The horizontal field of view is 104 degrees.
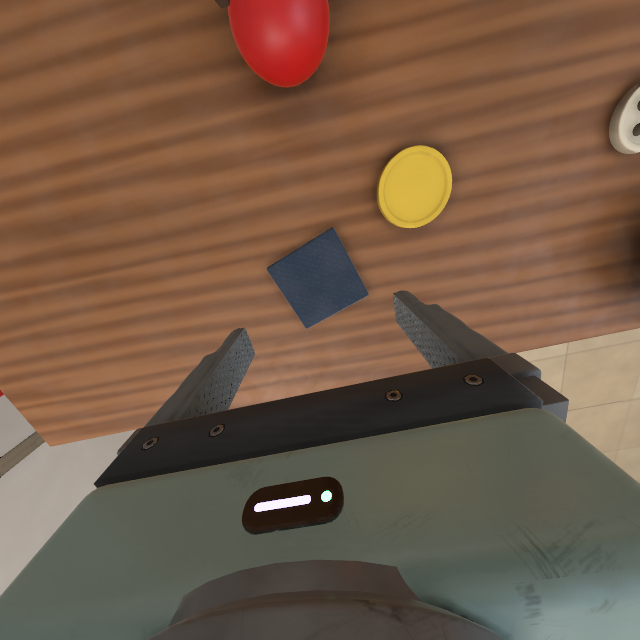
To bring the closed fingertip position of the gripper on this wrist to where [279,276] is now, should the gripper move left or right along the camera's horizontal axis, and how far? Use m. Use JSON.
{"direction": "left", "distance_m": 0.048}

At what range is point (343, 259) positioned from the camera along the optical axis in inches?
11.04

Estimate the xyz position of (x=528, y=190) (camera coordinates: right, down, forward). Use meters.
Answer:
(0.219, -0.136, 0.260)

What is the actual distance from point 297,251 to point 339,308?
8.3 cm

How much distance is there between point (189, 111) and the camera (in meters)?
0.23

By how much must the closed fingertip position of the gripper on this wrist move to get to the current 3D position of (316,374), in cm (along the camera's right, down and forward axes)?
(-0.5, 7.2, 15.9)

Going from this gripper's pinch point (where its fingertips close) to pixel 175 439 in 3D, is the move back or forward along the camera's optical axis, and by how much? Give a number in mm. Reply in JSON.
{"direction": "back", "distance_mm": 115}

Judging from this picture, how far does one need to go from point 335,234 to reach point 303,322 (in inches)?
4.36

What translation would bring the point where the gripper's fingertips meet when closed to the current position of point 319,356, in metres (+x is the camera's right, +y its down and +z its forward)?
(-0.001, 0.046, 0.148)

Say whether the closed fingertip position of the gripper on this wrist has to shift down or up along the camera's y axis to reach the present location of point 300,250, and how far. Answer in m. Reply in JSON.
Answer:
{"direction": "up", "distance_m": 0.081}

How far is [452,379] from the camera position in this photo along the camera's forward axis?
66 mm

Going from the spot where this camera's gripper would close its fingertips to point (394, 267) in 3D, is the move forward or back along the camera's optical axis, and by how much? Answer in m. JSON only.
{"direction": "forward", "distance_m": 0.104}

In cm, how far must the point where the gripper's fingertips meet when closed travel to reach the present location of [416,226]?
16.4

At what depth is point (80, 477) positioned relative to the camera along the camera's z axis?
957 mm

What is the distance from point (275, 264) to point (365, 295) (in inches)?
4.39

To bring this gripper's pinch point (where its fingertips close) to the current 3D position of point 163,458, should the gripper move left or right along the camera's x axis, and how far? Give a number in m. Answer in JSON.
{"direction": "left", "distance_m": 0.042}

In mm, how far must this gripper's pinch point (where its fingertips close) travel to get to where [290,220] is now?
145

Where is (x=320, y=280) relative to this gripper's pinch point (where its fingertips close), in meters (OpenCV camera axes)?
(0.000, -0.050, 0.104)

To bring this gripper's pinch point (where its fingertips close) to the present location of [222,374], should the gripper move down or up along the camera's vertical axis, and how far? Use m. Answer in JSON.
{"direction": "down", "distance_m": 0.027}

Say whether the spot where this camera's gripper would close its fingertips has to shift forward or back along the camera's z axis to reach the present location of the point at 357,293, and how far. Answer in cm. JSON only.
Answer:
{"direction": "forward", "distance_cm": 10.9}
